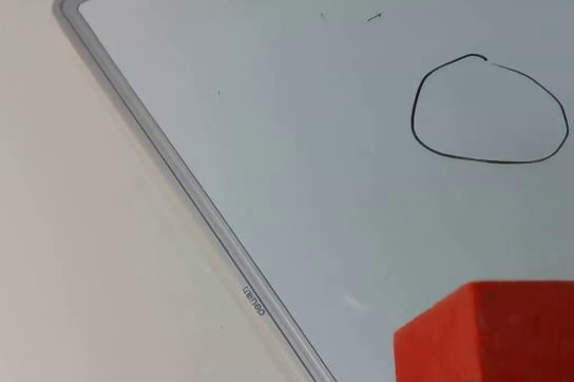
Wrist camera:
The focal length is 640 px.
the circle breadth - 11 centimetres
